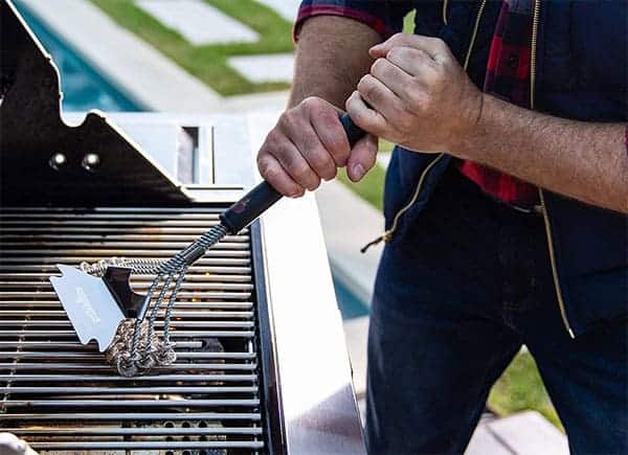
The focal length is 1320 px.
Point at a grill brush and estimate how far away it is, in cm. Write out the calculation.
Pixel: (135, 312)
Edge pixels: (82, 340), (355, 127)
Size in pixels = sqrt((355 - 82)**2 + (340 - 127)**2) = 346 px
Physical size ~ 38.0 cm
Distance = focal length * physical size / size in pixels = 1320 * 38.0 / 346 = 145.0 cm
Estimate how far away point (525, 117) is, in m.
1.498
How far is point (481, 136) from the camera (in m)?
1.493
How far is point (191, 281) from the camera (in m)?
1.516
